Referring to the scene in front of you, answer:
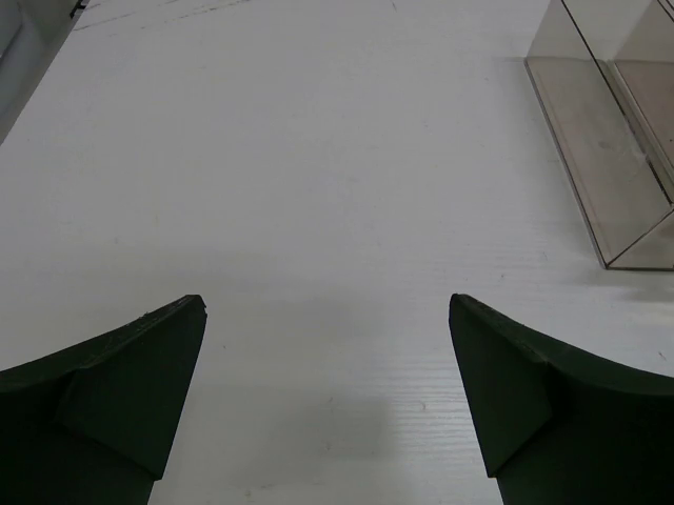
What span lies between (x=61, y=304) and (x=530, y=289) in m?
0.27

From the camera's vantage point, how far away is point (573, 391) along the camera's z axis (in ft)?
0.23

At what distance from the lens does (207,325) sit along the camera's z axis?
0.22 metres

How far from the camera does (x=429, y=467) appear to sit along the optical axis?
0.19 m

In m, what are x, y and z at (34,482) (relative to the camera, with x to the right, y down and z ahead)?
(-0.053, 0.039, 0.071)

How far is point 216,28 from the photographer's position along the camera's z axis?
0.37 metres

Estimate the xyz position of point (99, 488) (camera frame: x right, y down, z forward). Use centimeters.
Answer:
(-5.2, 4.9, 8.7)

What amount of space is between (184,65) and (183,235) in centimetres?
17.5

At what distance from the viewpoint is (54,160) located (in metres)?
0.28

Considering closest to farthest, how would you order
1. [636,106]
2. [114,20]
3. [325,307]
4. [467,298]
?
[467,298] < [325,307] < [636,106] < [114,20]

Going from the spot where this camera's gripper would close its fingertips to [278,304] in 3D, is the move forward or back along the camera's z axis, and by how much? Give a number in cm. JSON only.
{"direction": "forward", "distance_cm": 8.2}

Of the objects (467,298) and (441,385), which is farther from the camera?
(441,385)

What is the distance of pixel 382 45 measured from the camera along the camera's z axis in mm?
368

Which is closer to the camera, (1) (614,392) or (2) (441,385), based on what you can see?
(1) (614,392)

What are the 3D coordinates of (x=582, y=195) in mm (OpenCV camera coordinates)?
(165, -43, 277)

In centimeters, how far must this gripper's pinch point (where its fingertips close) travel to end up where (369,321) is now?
8.4

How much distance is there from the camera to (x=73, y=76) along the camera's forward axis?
330 mm

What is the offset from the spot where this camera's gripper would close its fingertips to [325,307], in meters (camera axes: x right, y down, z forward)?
(-0.002, 0.011, 0.082)

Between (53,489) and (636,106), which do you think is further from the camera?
(636,106)

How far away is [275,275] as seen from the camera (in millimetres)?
241

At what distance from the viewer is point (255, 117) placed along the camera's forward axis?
31.2cm

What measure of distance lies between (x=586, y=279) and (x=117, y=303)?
27.5 cm

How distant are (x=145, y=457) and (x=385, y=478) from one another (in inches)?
4.67

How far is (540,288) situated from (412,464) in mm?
128

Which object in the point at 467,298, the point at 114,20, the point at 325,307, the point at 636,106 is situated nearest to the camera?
the point at 467,298

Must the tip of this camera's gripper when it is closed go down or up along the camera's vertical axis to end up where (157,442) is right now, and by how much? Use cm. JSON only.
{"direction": "down", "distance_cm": 3.5}

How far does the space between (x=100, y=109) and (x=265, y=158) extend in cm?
13.8
